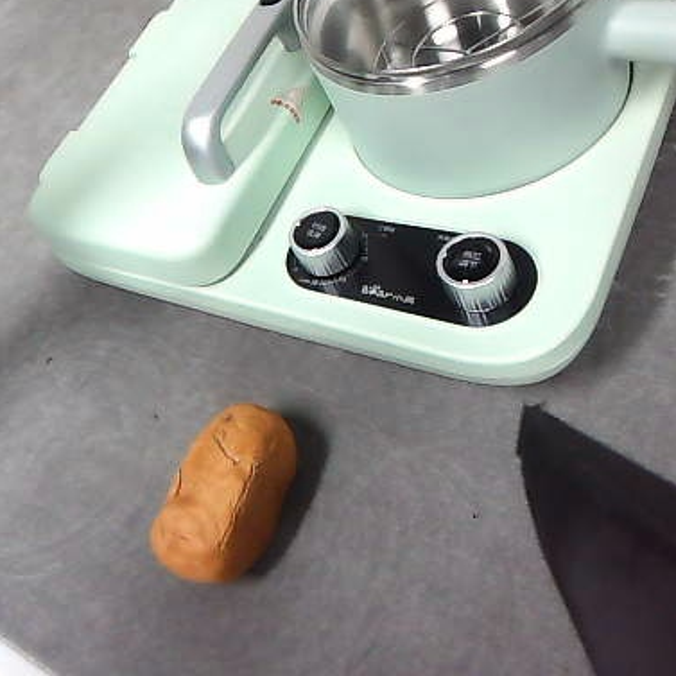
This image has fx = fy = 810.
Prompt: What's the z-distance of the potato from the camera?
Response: ~382mm

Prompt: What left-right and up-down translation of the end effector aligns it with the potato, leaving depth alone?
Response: 12mm to the left, then 191mm down

